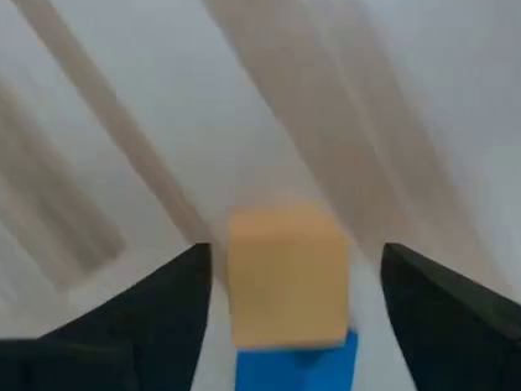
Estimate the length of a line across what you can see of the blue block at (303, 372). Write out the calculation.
True size ≈ 3.6 cm
Opposite edges: (236, 372), (354, 372)
Apparent size = 354 - 236 = 118 px
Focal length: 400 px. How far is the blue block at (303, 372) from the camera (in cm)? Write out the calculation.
Depth = focal length · true size / apparent size = 400 · 3.6 / 118 = 12.2 cm
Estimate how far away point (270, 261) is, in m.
0.10
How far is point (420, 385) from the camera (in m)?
0.09
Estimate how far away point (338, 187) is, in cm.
12.1
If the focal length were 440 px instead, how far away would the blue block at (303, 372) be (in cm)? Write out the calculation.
Depth = focal length · true size / apparent size = 440 · 3.6 / 118 = 13.4 cm
